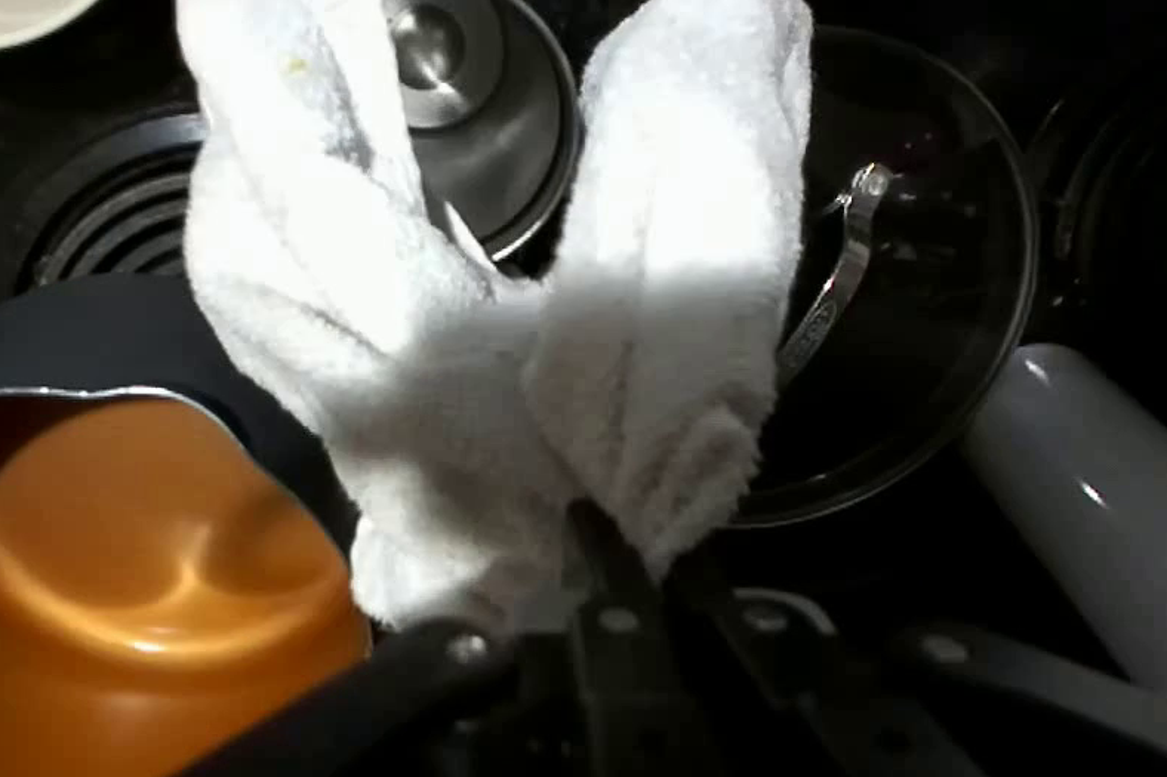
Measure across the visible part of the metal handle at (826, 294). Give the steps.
Real span ≈ 8.6 cm
Edge pixels: (803, 367), (869, 163)
Span in pixels = √((869 − 803)² + (367 − 163)²) = 214 px
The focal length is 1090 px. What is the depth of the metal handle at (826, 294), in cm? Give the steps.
Depth = focal length × real span ÷ span in pixels = 1090 × 8.6 ÷ 214 = 43.8 cm
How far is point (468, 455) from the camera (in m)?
0.166
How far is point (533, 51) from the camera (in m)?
0.437
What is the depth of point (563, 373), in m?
0.157
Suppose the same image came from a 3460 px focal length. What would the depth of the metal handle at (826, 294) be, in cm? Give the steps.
Depth = focal length × real span ÷ span in pixels = 3460 × 8.6 ÷ 214 = 139.0 cm
